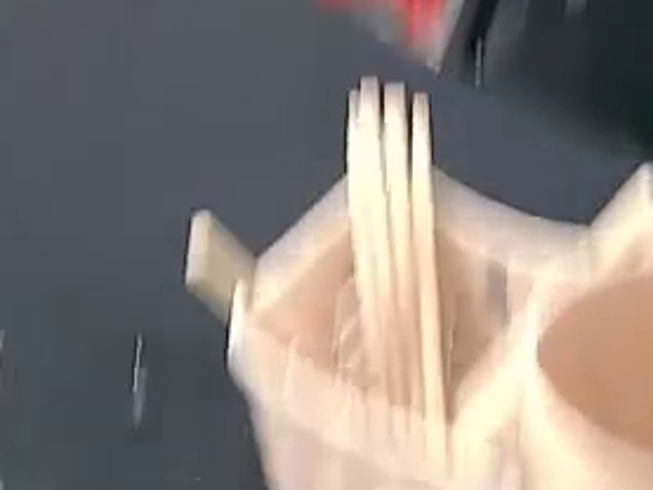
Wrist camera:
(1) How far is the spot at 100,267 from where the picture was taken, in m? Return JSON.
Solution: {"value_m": 0.457}
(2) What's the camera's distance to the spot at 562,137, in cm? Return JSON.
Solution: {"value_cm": 48.8}
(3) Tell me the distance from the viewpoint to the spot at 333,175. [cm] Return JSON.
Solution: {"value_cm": 48.2}
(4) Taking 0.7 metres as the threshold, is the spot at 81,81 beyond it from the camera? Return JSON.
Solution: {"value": false}
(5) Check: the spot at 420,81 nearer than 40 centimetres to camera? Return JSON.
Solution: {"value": false}
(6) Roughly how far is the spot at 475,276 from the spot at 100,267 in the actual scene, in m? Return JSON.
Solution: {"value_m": 0.199}
